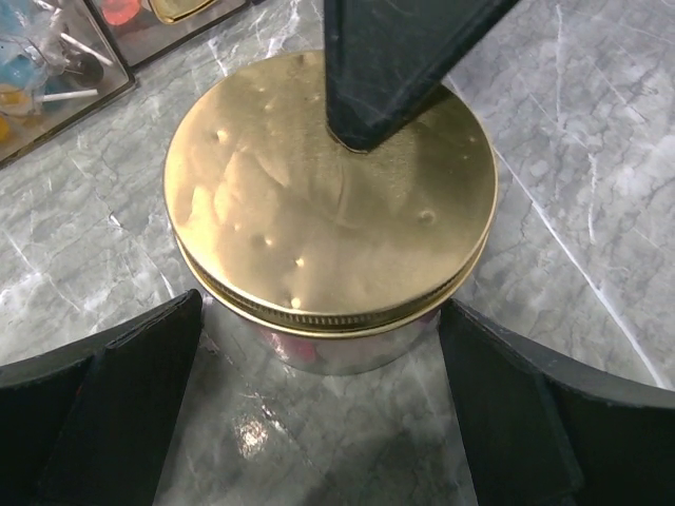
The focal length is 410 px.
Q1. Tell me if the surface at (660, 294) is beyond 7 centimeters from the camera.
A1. yes

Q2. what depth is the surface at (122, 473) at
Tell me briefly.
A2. The scene depth at the surface at (122, 473) is 9.6 centimeters.

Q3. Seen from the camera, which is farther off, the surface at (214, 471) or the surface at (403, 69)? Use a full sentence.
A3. Comparing the surface at (214, 471) with the surface at (403, 69), the object at greater depth is the surface at (214, 471).

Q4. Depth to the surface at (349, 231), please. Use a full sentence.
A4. The surface at (349, 231) lies at roughly 9.2 centimeters from the camera.

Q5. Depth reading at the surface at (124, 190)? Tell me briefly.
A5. The depth of the surface at (124, 190) is 17.7 centimeters.

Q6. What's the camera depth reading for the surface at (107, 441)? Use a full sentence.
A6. Judging by eye, the surface at (107, 441) is 8.9 centimeters from the camera.

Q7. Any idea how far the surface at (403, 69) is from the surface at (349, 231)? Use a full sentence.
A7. Going straight from the surface at (403, 69) to the surface at (349, 231) covers 3.6 centimeters.

